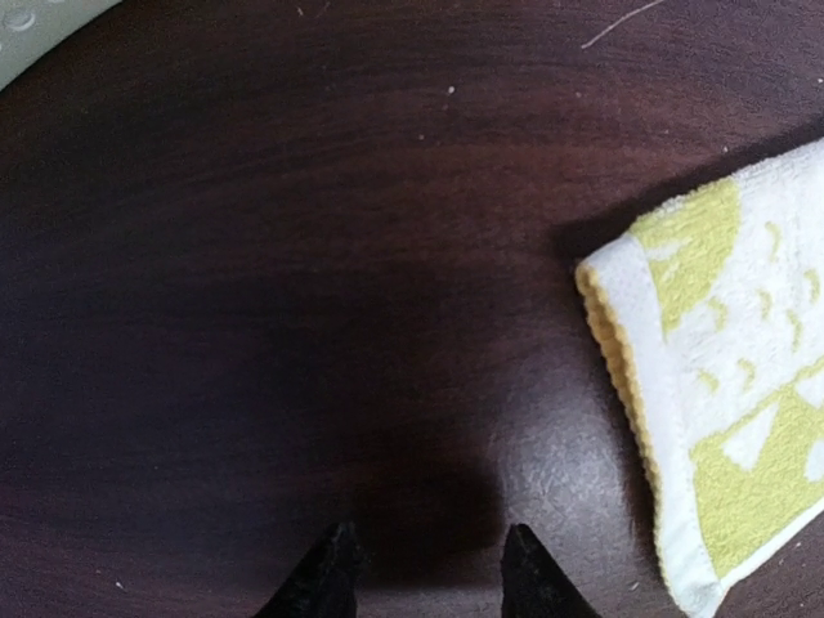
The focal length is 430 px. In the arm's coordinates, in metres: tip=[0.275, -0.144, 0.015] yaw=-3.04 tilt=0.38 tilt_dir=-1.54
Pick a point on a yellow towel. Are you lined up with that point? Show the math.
Yellow towel: at (704, 303)
Where the gripper would land: (426, 533)
Error right in the image ≈ 0.067 m
Error up in the image ≈ 0.057 m
Image right, in the arm's axes = (cos(yaw), sin(yaw)) = (cos(-3.04), sin(-3.04)) = (-0.995, -0.101)
Image up, in the arm's axes = (-sin(yaw), cos(yaw)) = (0.101, -0.995)
Move = error right × image right + error up × image up = 0.067 × (-0.995, -0.101) + 0.057 × (0.101, -0.995) = (-0.061, -0.063) m
Target = tip + move = (0.275, -0.144) + (-0.061, -0.063) = (0.214, -0.207) m
Length of the move = √((-0.061)² + (-0.063)²) = 0.088 m
Lined up (within 0.02 m)? 0.088 ≥ 0.02, so no
